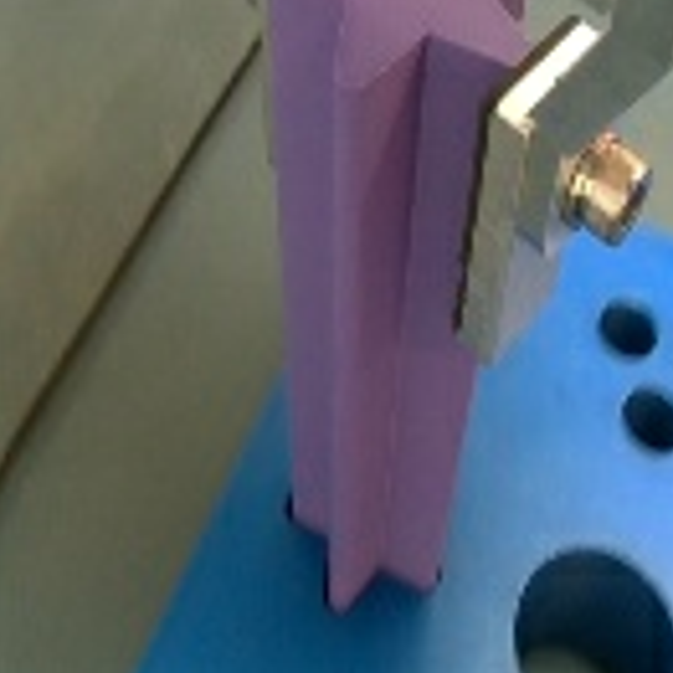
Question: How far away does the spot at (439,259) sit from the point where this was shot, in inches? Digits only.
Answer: 5.7

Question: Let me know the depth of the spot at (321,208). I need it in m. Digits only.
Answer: 0.147

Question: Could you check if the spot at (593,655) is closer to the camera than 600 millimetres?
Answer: Yep.

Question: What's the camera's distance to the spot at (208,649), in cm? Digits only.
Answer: 20.8

